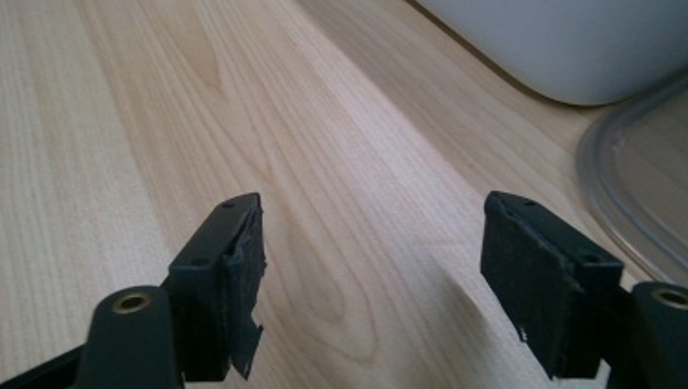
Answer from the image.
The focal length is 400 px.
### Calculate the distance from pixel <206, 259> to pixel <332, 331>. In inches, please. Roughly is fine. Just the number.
2

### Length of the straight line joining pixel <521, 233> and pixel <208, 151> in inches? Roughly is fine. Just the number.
4

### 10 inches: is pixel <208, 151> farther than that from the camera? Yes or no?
No

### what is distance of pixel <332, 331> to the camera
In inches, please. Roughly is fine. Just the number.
4

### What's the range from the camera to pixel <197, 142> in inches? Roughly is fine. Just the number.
6

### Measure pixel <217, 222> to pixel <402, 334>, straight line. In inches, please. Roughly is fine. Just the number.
2

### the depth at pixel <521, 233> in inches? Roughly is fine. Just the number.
3

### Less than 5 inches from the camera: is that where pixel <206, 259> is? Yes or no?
Yes

